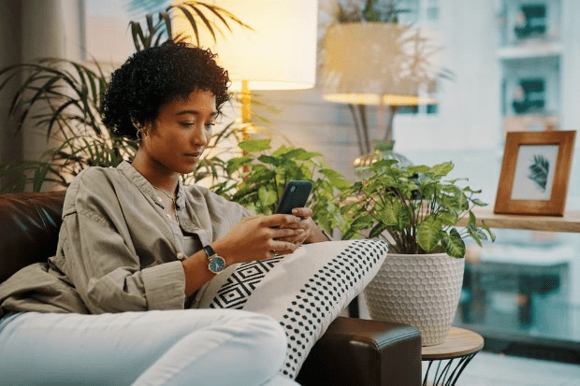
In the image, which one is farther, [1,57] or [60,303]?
[1,57]

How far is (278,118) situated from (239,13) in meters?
1.34

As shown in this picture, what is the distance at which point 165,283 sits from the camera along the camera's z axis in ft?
4.75

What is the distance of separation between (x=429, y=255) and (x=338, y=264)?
0.44 meters

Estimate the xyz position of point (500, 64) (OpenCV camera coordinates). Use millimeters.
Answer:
(1036, -629, 3822)

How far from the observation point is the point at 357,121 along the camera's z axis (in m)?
4.23

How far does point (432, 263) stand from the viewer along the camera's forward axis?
1988mm

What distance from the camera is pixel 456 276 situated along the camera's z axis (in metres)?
2.04

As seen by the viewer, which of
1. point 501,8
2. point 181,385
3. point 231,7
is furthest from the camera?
point 501,8

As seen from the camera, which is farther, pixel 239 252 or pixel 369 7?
pixel 369 7

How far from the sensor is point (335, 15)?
4039 mm

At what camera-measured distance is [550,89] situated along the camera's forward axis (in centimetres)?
368

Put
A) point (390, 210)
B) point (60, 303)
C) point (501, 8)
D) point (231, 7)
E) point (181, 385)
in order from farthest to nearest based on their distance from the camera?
1. point (501, 8)
2. point (231, 7)
3. point (390, 210)
4. point (60, 303)
5. point (181, 385)

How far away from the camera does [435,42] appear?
4.02 meters

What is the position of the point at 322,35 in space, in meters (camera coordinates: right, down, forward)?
(0.17, -0.81, 3.98)

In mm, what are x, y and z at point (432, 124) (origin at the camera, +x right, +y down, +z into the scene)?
(750, -359, 4094)

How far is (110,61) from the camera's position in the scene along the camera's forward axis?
2.97 meters

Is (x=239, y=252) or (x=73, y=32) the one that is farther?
(x=73, y=32)

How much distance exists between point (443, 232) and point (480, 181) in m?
2.00

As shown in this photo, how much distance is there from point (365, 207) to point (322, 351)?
0.66 m

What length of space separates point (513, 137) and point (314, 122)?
134 centimetres

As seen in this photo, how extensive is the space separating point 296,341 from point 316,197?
2.89 feet

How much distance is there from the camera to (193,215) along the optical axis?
5.80 feet
